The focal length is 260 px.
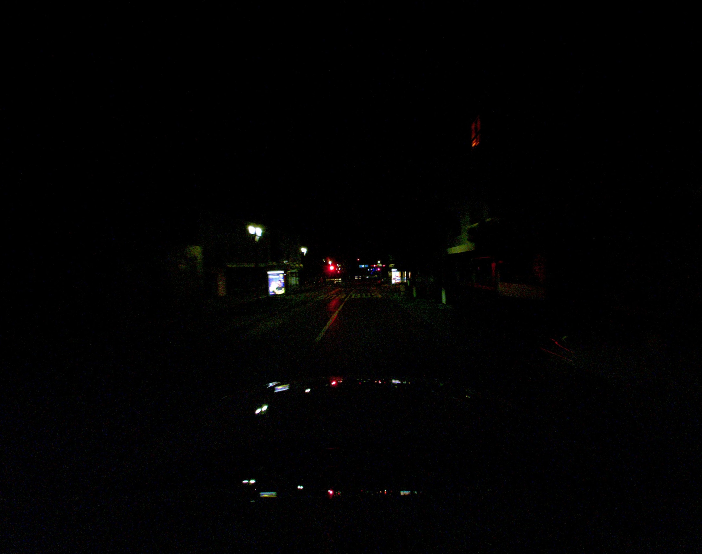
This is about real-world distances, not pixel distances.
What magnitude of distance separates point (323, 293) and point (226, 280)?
9.67 metres

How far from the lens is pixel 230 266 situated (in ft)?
84.1

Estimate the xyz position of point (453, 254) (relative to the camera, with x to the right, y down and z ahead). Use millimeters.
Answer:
(7144, -1542, 19288)

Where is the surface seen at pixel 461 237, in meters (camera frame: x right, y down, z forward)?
(8.28, -2.95, 20.60)

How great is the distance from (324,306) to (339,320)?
4815 mm

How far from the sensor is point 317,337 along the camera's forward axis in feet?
22.4

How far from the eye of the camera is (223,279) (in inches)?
990

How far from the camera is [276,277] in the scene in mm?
20375

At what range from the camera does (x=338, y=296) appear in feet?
70.8

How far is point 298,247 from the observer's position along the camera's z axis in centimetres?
5200

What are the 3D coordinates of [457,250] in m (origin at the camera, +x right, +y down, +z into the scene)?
(7.01, -1.72, 18.09)

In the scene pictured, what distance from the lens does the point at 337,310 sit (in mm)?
11964

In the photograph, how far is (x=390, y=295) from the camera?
1841 centimetres

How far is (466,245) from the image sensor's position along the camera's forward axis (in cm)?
1642
